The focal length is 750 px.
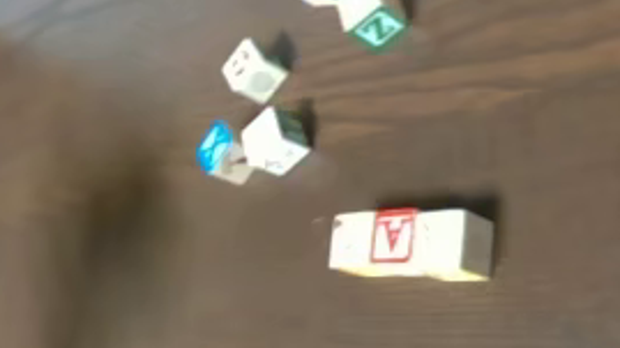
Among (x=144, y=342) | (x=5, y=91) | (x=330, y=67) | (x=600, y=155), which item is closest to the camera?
(x=600, y=155)

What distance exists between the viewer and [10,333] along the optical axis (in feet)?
2.439

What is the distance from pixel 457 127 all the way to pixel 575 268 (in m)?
0.114

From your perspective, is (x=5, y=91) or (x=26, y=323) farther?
(x=5, y=91)

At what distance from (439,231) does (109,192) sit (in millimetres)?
395

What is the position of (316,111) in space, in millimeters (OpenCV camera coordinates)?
(7, -42, 517)

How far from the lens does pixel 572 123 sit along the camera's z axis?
1.208 feet

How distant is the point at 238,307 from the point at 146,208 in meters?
0.159

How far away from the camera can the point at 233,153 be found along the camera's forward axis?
1.733ft

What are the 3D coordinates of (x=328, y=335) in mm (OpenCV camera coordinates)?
(12, 97, 446)

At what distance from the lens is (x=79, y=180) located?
0.735 m

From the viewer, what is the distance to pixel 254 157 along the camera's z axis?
0.502 metres

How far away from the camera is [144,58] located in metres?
0.714

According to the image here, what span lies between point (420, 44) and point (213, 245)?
211 mm

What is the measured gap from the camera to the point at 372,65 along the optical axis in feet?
1.607

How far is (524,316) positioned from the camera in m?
0.355

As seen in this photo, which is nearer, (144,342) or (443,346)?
(443,346)

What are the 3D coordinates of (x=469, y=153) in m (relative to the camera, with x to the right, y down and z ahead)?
(0.090, -0.011, 0.411)

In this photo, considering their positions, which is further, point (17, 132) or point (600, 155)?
point (17, 132)

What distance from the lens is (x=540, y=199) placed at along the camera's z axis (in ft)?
1.209

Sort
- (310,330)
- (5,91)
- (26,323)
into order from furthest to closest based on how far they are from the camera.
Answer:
(5,91) → (26,323) → (310,330)

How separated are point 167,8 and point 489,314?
18.26 inches
